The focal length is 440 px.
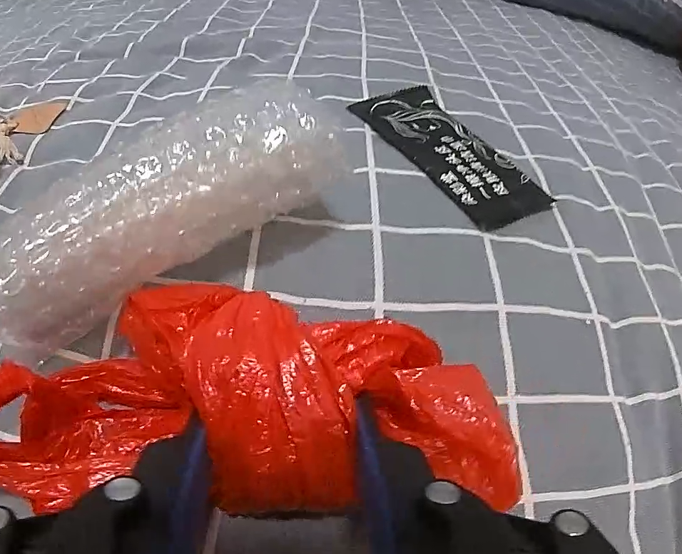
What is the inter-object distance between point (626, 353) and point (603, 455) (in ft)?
0.171

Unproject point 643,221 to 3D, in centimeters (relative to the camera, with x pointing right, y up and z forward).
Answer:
(18.7, 3.6, 22.3)

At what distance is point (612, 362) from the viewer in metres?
0.158

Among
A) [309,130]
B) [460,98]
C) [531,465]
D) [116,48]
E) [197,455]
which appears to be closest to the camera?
[197,455]

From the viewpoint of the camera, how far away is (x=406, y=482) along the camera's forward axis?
0.260 feet

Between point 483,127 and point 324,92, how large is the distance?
0.102 meters

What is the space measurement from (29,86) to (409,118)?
0.291 m

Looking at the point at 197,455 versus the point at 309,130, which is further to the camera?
the point at 309,130

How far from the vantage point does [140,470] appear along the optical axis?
0.249 ft

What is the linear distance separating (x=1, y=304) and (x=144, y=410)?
0.055 meters

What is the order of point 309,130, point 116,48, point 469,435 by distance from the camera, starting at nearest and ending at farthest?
point 469,435
point 309,130
point 116,48

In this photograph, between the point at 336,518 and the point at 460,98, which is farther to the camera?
the point at 460,98

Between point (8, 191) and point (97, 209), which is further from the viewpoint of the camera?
point (8, 191)

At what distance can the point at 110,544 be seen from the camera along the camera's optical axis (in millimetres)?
54

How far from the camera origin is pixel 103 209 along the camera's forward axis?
0.121 m

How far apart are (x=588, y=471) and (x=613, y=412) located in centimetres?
3.0

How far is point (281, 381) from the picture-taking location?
10.2 cm

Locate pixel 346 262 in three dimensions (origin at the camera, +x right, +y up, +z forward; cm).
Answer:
(0.2, 0.6, 17.3)

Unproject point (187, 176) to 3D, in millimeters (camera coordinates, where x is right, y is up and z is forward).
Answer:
(-48, 33, 132)

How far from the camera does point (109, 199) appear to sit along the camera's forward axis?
0.122m

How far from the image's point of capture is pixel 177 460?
0.081 meters

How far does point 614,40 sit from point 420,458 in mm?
788

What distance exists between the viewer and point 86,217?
4.65 inches
